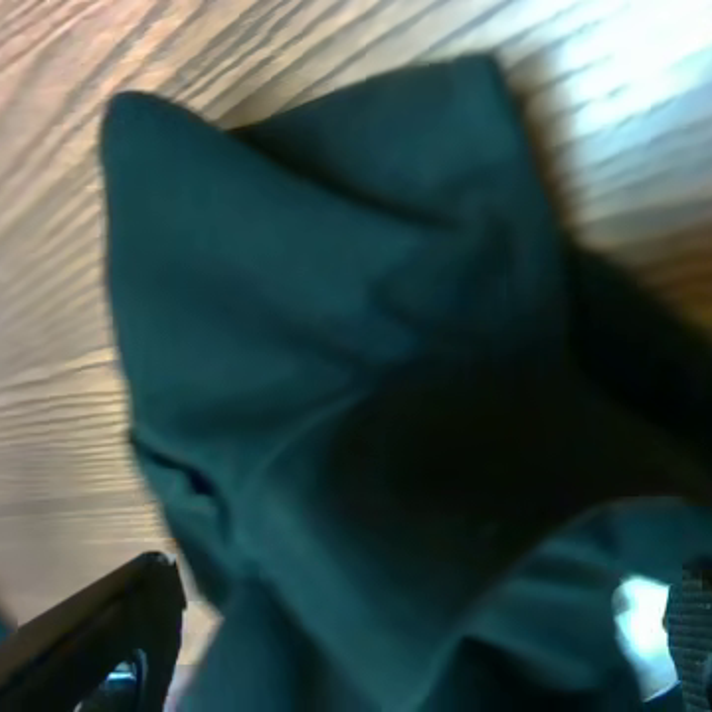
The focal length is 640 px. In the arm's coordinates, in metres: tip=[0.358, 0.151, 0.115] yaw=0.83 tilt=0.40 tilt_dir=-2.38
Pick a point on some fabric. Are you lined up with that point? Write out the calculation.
Fabric: pixel (471, 364)
Spot straight below the gripper: (573, 331)
Gap right in the picture: about -0.026 m
Gap up in the picture: about -0.009 m
Picture right, in the arm's axes = (cos(yaw), sin(yaw)) = (cos(0.83), sin(0.83)) = (0.675, 0.738)
Picture up, in the arm's axes = (-sin(yaw), cos(yaw)) = (-0.738, 0.675)
Move = gap right * picture right + gap up * picture up = -0.026 * (0.675, 0.738) + (-0.009) * (-0.738, 0.675) = (-0.011, -0.025) m
Goal = tip + move = (0.358, 0.151) + (-0.011, -0.025) = (0.347, 0.126) m
Length of the move = sqrt((-0.011)^2 + (-0.025)^2) = 0.027 m
Lined up (within 0.02 m)? 0.027 >= 0.02, so no
